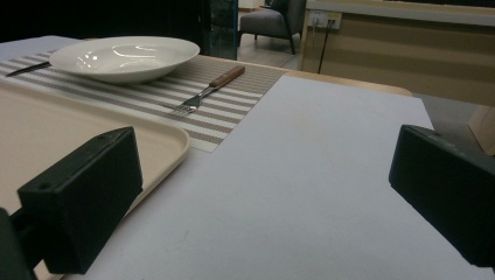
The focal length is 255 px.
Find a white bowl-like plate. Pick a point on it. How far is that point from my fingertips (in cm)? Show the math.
Where the fingertips would meet: at (267, 154), depth ≈ 11.2 cm
White bowl-like plate: at (124, 56), depth ≈ 44.9 cm
Ahead = object depth − fingertip depth = 44.9 − 11.2 = 33.7 cm
Right of the fingertips ≈ -22.7 cm
Down from the fingertips ≈ -15.5 cm
Straight-line distance = √(ahead² + right² + down²) = √(33.7² + (-22.7)² + (-15.5)²) = 43.5 cm
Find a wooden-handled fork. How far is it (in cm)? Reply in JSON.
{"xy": [210, 89], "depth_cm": 36.5}
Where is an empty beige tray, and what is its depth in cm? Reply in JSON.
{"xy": [53, 134], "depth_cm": 25.0}
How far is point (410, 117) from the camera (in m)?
0.319
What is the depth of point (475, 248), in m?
0.065
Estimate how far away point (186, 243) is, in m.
0.160
